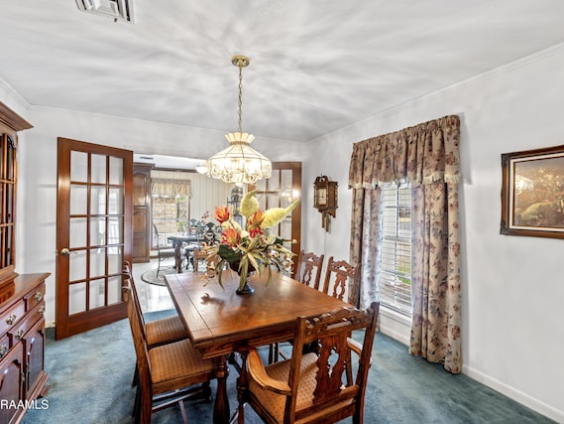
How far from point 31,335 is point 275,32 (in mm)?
2589

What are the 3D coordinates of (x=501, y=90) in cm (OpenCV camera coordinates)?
(172, -95, 232)

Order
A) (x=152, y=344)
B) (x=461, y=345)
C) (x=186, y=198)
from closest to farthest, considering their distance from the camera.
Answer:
(x=152, y=344) < (x=461, y=345) < (x=186, y=198)

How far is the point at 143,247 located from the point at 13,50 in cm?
594

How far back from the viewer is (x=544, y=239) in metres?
2.09

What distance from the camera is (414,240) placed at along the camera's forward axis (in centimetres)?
293

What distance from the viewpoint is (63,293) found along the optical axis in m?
3.10

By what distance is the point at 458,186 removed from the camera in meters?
2.61

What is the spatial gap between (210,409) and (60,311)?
6.96ft

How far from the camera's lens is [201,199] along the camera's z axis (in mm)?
8766

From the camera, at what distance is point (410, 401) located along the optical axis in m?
2.18

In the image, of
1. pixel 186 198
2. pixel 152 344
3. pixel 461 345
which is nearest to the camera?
pixel 152 344

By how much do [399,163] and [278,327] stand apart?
2.14 m

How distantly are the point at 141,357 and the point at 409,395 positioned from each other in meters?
1.97

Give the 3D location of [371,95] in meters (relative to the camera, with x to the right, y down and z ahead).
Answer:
(0.87, -1.13, 2.87)

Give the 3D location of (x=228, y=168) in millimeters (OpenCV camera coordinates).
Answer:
(-426, -345, 2306)

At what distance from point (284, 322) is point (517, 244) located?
6.17ft

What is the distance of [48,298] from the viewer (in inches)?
129

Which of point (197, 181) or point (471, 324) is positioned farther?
point (197, 181)

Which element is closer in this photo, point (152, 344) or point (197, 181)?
point (152, 344)

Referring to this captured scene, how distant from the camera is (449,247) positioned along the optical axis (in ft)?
8.48

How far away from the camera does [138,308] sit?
64.8 inches

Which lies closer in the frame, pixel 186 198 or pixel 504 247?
pixel 504 247
